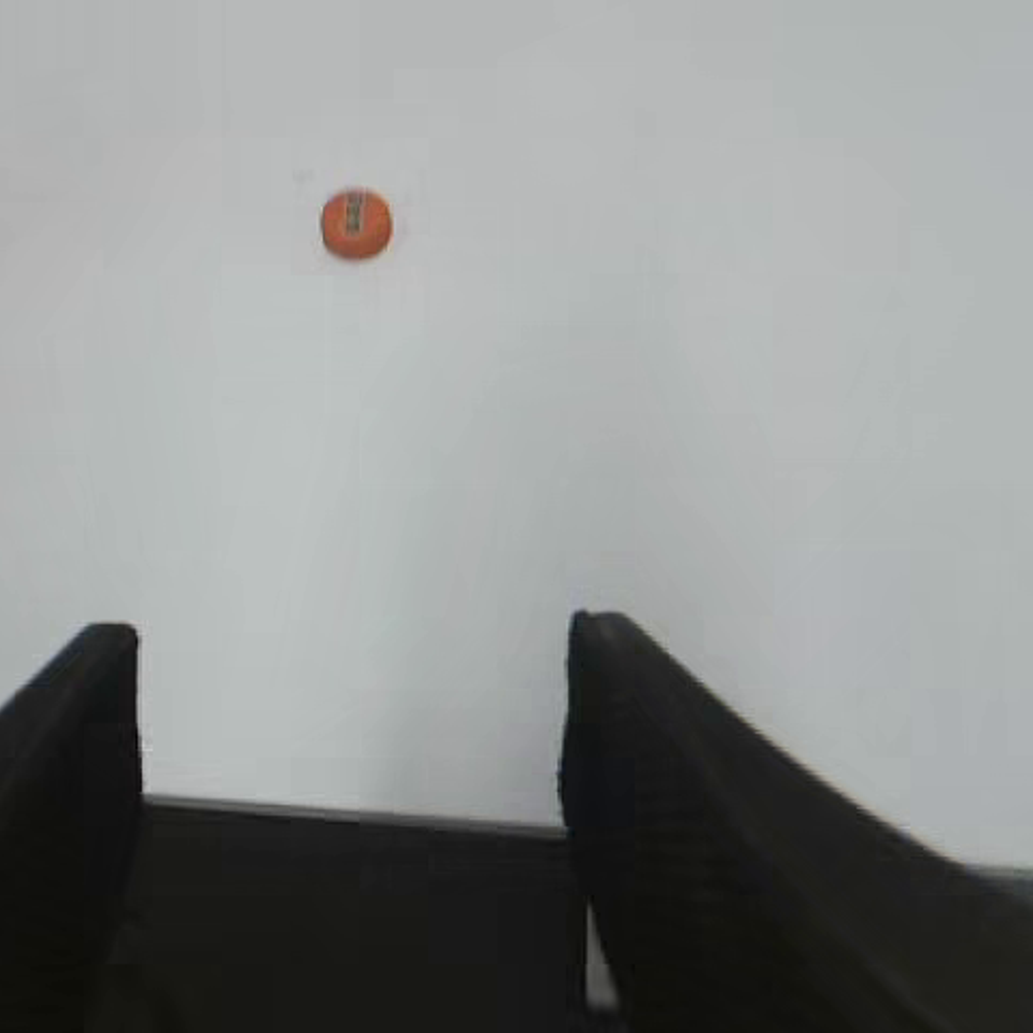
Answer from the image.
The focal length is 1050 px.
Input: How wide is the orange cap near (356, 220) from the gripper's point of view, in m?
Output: Around 0.026 metres
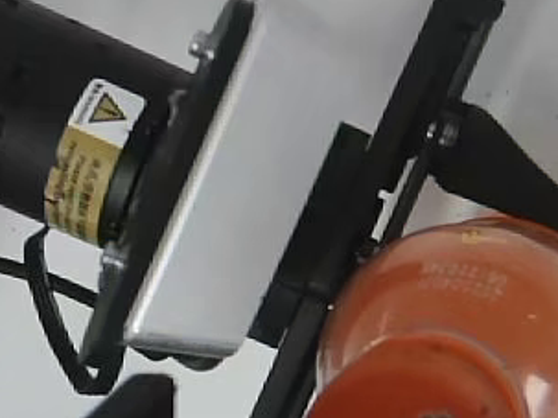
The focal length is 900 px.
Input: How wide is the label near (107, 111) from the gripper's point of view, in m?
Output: Around 0.015 metres
